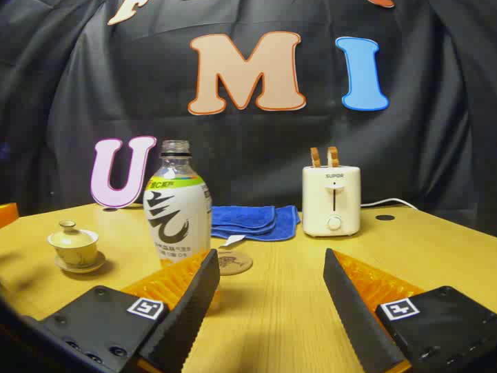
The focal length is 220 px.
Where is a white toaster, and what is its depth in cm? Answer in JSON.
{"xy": [331, 199], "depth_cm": 56.4}
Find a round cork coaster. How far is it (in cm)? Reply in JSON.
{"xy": [234, 262], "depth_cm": 40.9}
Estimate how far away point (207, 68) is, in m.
0.811
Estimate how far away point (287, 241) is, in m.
0.543
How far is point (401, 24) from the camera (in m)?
0.836
